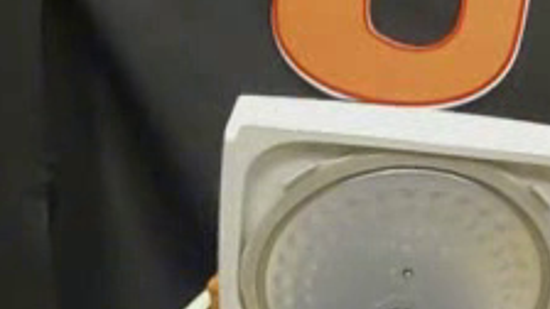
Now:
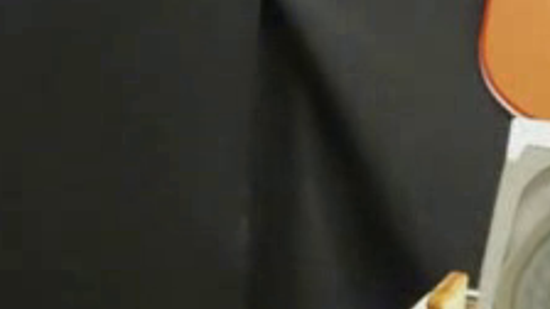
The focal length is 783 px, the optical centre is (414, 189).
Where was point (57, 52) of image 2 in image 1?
out of view
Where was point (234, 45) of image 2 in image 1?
[22, 28]
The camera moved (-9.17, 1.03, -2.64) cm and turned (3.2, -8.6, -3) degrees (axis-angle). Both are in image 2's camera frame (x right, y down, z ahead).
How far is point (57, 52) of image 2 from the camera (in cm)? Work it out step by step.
Match in image 1: out of view, so can't triangulate
Depth ≈ 65.2 cm
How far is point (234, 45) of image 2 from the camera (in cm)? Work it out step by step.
Match in image 1: (22, 28)
Lens distortion: too large to triangulate
Depth ≈ 82.8 cm
